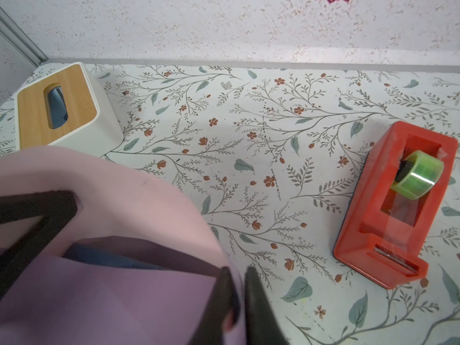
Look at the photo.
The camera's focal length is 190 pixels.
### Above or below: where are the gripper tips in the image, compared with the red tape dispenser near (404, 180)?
below

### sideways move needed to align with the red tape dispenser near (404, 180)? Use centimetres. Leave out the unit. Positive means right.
15.7

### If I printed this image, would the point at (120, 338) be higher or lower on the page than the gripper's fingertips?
lower

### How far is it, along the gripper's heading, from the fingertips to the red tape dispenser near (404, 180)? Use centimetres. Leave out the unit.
9.9

